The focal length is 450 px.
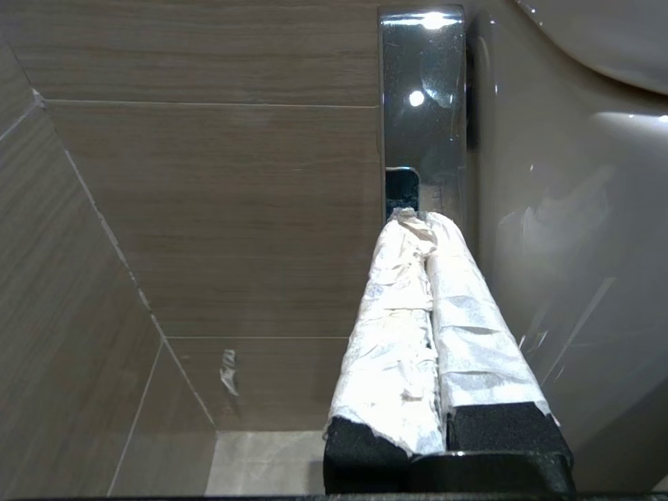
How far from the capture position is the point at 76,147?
0.401 meters

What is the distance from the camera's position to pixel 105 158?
1.340ft

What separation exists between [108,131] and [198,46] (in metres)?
0.114

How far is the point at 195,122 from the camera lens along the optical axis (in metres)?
0.380

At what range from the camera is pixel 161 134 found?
39.0 cm

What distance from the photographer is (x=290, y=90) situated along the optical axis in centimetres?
35.9

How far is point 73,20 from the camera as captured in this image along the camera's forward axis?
322 millimetres

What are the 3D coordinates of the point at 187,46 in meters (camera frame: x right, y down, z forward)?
(-0.104, -0.146, 0.334)

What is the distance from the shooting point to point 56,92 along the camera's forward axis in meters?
0.366

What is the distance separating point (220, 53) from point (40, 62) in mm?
132

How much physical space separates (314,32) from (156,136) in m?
0.160

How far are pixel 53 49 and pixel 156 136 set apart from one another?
8.7 centimetres

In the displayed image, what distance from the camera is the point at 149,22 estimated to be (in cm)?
31.9

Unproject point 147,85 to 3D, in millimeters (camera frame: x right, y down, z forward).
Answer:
(-140, -125, 356)

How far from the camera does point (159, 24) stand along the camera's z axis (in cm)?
32.0

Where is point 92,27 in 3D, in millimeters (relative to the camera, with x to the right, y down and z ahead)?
(-164, -152, 323)

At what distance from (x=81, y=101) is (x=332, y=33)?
8.02 inches
